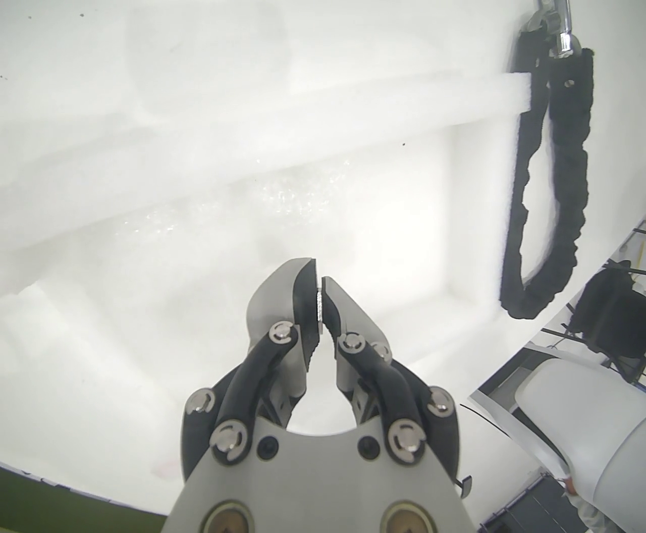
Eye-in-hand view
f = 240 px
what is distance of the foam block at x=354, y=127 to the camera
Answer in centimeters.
13.2 cm or so.
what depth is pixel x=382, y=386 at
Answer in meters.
The depth is 0.074 m.
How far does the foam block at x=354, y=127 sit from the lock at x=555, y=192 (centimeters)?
Roughly 23.1 cm.
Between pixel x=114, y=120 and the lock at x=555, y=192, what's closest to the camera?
The nearer one is pixel x=114, y=120.
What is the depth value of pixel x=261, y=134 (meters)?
0.120 m or so.
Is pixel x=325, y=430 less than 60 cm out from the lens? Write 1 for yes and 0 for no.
1
